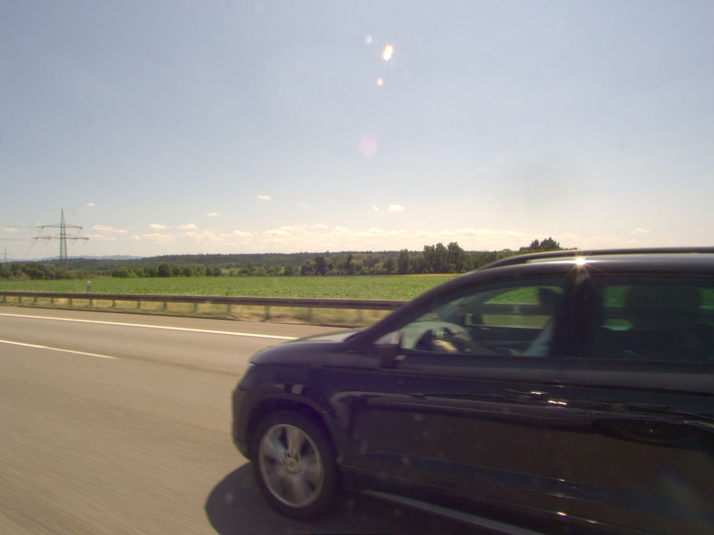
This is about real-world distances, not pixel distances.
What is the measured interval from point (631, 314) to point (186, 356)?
804 centimetres

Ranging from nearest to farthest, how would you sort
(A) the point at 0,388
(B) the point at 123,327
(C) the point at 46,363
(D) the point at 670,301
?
(D) the point at 670,301 < (A) the point at 0,388 < (C) the point at 46,363 < (B) the point at 123,327

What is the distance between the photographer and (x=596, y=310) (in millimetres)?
2081

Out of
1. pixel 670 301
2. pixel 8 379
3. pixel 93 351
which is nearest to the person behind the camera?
pixel 670 301

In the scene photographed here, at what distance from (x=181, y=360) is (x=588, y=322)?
7413 mm

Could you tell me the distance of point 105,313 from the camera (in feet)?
60.3

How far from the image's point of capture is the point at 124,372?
272 inches

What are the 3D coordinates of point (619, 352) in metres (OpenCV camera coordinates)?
(1.90, 0.60, 3.24)

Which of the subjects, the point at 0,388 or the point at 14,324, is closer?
the point at 0,388

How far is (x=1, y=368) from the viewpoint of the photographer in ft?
23.6

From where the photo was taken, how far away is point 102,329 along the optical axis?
41.8 ft

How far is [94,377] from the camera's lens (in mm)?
6497

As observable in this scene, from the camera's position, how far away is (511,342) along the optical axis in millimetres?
2784

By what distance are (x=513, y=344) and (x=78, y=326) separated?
1479 cm

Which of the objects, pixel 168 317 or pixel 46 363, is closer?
pixel 46 363

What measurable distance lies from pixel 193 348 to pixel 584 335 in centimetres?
868

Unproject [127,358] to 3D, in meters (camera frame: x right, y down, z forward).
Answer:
(-4.34, 1.66, 8.10)

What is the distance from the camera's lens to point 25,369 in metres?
7.10

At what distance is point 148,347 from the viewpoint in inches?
379

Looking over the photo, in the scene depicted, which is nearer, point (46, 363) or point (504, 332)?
point (504, 332)

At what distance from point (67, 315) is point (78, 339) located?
8397mm

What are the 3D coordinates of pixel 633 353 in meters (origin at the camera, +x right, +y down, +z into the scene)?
(1.98, 0.59, 3.20)

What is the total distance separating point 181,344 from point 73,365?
2.66 metres
